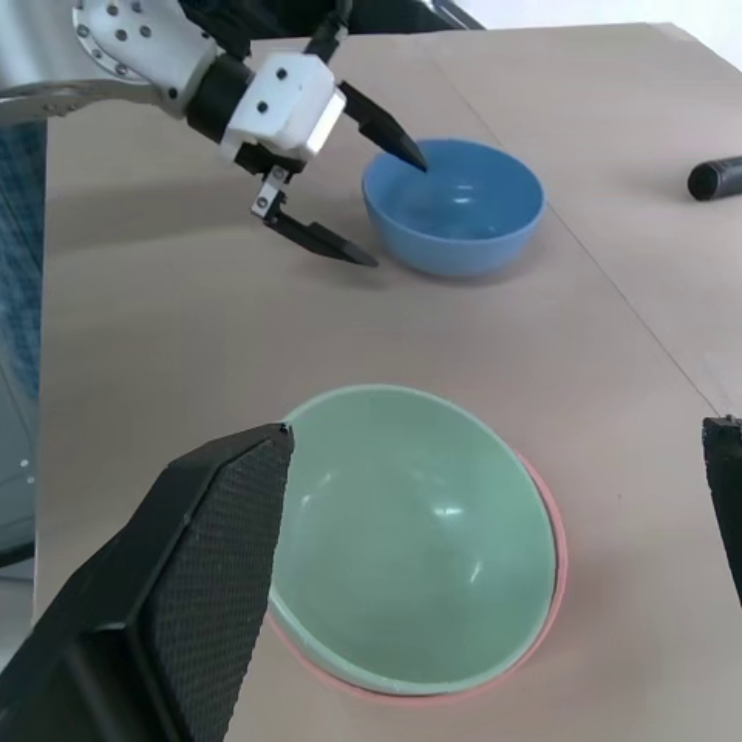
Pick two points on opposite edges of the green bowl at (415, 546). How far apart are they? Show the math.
Actual size ≈ 12.7 cm
Edge pixels: (402, 694), (430, 394)
Size in pixels = sqrt((430 - 402)^2 + (694 - 394)^2) = 301 px
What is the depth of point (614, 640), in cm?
29.0
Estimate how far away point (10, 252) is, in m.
0.792
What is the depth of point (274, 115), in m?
0.312
